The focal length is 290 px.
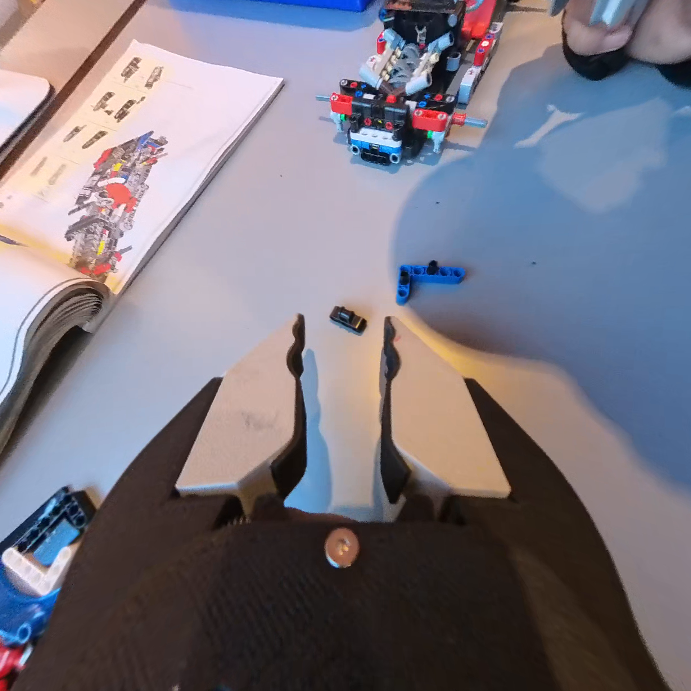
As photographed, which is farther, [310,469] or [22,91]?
[22,91]

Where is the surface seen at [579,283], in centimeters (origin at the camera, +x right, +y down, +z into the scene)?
(13.9, -3.7, 17.2)

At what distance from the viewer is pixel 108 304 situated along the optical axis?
21.3 centimetres

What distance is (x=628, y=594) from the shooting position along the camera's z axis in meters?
0.127

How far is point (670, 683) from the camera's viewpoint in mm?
117

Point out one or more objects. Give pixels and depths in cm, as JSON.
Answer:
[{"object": "blue L-shaped beam", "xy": [426, 278], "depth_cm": 18.1}, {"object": "grey table", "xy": [261, 261], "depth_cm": 20.9}, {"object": "open instruction booklet", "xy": [142, 161], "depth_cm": 25.6}, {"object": "part-built car model", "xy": [403, 89], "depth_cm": 19.8}]

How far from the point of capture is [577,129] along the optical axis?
205mm

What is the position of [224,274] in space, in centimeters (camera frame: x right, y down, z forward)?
(-8.8, -5.2, 21.1)

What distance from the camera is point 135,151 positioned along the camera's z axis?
0.263m

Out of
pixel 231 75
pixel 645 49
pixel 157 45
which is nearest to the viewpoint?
pixel 645 49

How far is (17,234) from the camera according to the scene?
0.807 ft

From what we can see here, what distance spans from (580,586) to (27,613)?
24.9 cm

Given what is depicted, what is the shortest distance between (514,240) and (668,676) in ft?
0.704

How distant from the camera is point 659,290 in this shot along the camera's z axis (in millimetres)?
164

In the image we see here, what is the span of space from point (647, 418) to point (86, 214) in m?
0.406

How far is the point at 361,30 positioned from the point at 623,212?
0.923 feet

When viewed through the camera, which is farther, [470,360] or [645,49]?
[645,49]

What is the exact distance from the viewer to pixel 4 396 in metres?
0.174
